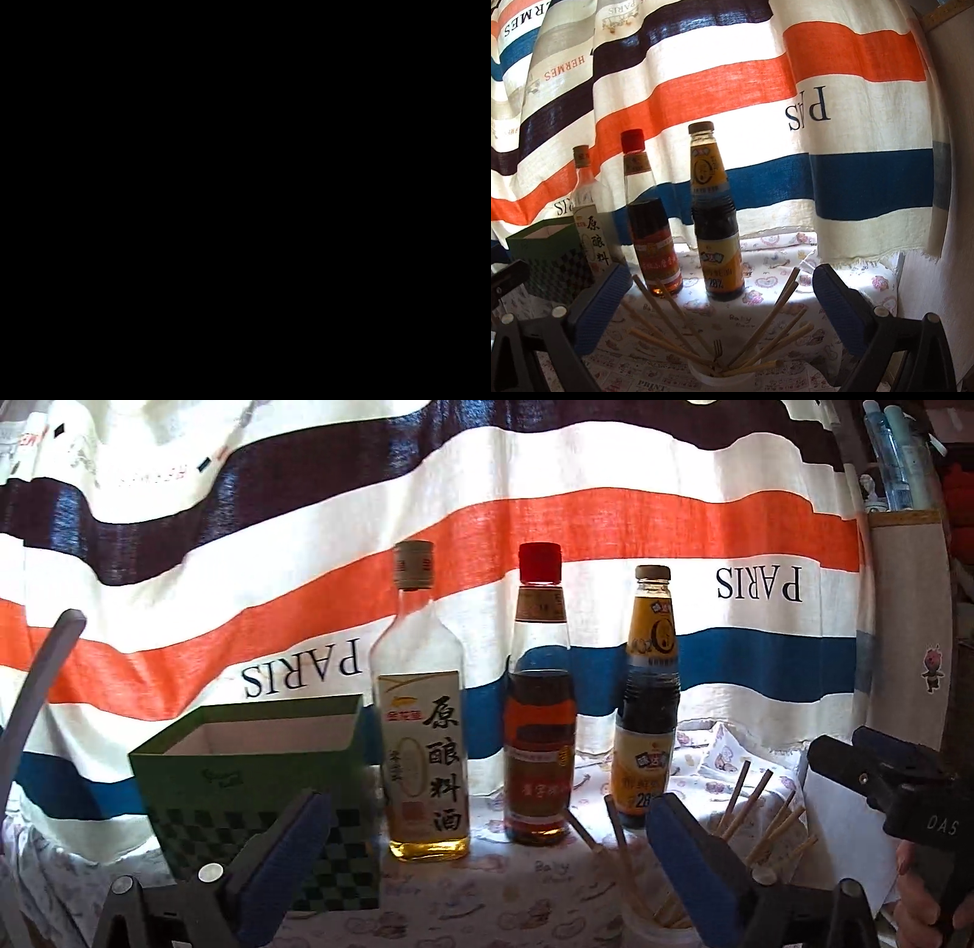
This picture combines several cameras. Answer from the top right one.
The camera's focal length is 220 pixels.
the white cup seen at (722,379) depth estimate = 19 centimeters
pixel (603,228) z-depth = 29 centimeters
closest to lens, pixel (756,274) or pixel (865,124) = pixel (865,124)
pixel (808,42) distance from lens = 17 centimeters
